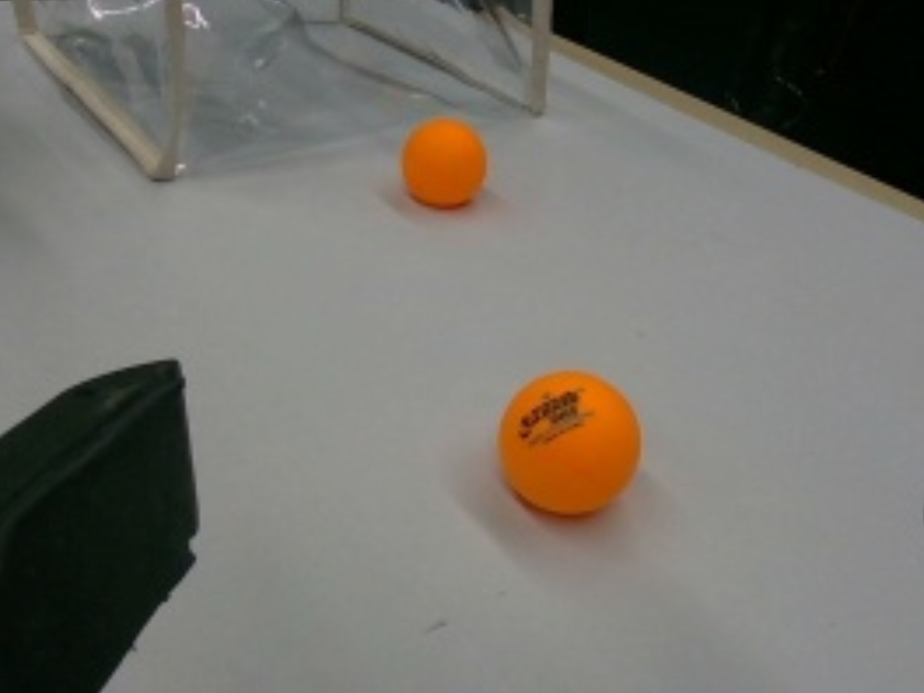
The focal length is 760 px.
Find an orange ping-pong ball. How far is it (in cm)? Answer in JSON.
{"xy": [572, 425], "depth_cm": 19.8}
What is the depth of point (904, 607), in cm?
21.1
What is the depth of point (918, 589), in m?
0.218
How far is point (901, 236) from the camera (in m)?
0.409
